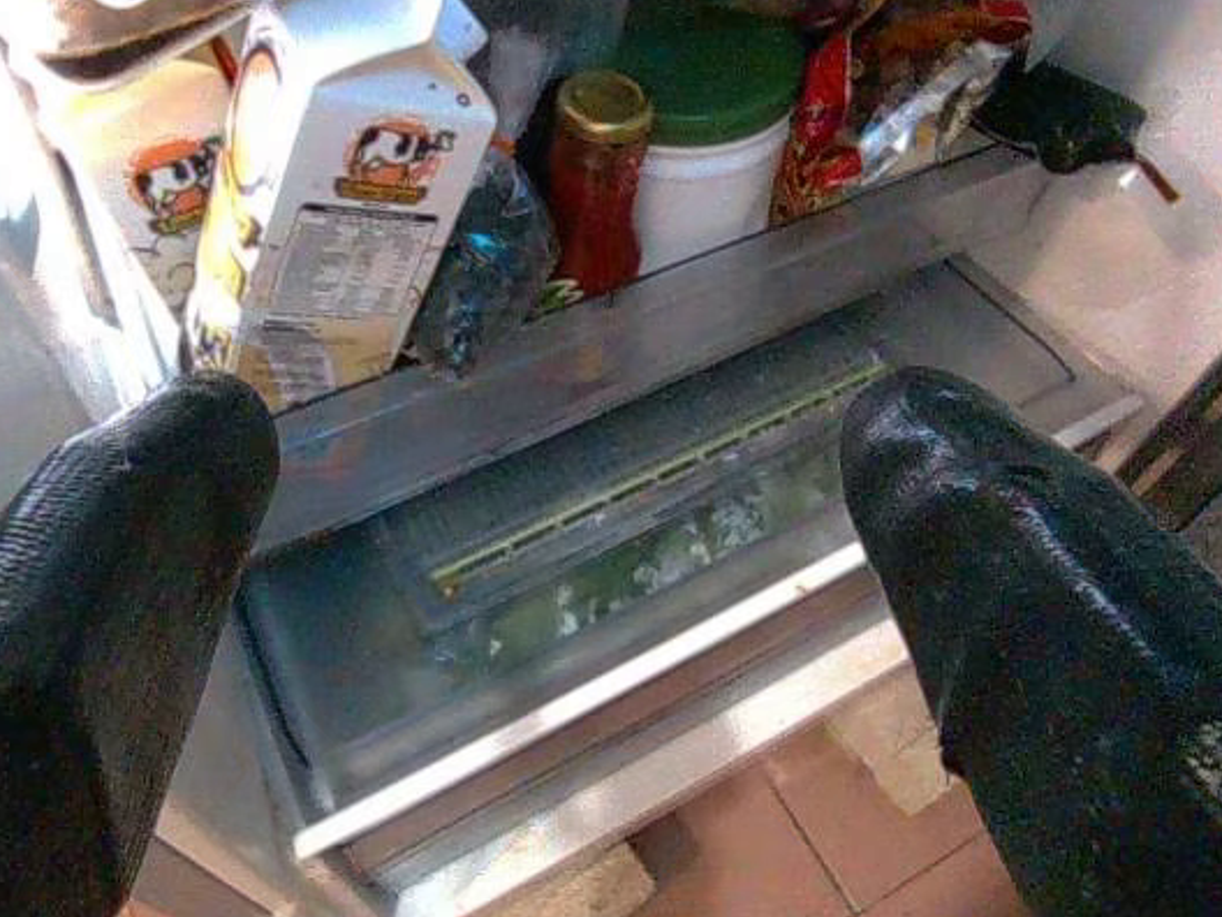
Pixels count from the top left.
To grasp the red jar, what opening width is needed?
3.6 centimeters
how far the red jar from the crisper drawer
18.8 centimeters
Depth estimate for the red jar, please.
37.7 centimeters
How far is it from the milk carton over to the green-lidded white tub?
17.7 centimeters
